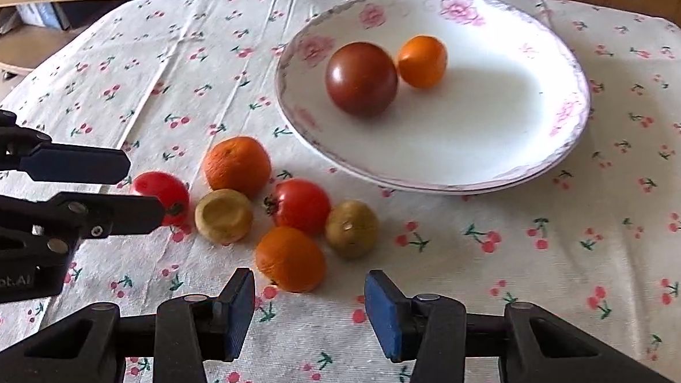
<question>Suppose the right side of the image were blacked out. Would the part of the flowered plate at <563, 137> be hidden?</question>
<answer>yes</answer>
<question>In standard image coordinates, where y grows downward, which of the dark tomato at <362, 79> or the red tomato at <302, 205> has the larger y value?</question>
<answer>the red tomato</answer>
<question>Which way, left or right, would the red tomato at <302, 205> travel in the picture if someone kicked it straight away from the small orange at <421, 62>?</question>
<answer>left</answer>
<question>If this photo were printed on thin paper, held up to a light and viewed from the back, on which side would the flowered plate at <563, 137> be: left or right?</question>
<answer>left</answer>
